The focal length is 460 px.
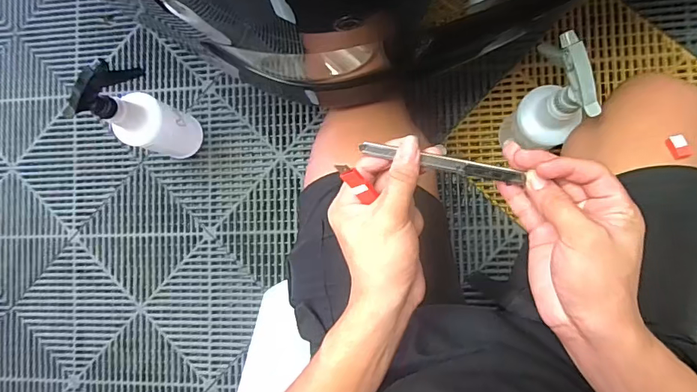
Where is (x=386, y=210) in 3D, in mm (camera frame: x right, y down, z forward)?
(29, 11, 342)

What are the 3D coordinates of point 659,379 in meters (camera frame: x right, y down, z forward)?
(0.207, 0.122, 0.303)

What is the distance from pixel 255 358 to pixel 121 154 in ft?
1.55

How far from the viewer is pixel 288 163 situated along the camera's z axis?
0.84m

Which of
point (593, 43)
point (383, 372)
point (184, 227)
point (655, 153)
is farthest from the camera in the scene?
point (184, 227)

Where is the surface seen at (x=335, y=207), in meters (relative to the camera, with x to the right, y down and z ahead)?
(-0.011, 0.010, 0.380)

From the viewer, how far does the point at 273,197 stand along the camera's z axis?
0.84 m

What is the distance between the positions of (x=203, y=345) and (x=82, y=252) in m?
0.30

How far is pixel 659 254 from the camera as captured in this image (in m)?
0.47

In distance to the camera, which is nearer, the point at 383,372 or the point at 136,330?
the point at 383,372

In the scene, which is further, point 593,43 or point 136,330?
point 136,330

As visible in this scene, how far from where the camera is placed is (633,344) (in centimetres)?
30.5

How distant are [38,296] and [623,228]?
1.01 m

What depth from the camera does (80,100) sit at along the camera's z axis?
58.8cm

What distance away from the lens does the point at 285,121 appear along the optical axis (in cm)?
84.6

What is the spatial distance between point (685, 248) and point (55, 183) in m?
1.03

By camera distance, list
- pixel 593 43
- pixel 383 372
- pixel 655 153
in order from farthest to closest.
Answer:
pixel 593 43 > pixel 655 153 > pixel 383 372

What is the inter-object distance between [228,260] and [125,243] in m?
0.21

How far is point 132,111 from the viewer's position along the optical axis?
2.207 feet

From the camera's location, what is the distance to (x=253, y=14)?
16.70 inches

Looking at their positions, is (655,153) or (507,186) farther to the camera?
(655,153)

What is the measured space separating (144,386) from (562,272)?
823mm

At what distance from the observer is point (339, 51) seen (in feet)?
1.57
